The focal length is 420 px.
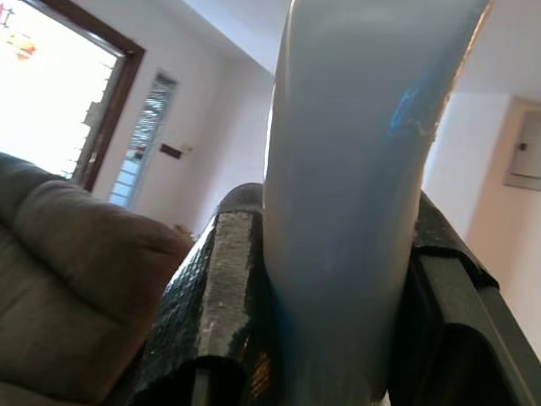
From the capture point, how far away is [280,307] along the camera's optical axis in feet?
0.211

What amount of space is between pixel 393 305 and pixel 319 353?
0.54 inches

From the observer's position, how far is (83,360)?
825 mm

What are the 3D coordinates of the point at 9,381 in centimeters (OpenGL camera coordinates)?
(-53.4, -36.5, -85.1)

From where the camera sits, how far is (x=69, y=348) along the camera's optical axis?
0.838 meters

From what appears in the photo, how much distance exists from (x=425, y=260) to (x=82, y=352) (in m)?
0.912

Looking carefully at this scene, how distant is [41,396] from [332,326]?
3.151ft

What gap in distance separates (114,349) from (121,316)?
0.063 meters

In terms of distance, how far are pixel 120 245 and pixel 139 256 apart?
5.3 cm

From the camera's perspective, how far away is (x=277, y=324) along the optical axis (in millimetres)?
65

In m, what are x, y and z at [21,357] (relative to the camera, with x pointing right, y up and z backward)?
(-0.520, -0.322, -0.866)

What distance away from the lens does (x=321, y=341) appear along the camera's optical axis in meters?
0.065

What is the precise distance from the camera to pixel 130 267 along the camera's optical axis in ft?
2.858

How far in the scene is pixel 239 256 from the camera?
62 mm

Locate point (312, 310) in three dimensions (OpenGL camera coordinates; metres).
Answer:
(0.006, -0.016, -0.063)

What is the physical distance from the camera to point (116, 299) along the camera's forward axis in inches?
33.80

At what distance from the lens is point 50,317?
0.897m

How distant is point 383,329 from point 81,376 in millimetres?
909
